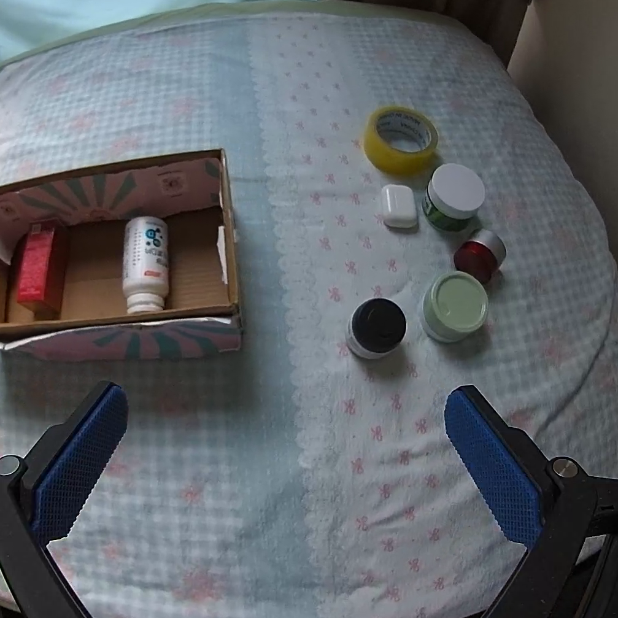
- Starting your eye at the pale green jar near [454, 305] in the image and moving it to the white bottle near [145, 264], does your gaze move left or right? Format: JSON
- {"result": "left"}
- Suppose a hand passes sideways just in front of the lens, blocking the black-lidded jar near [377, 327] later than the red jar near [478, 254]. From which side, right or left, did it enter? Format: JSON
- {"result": "right"}
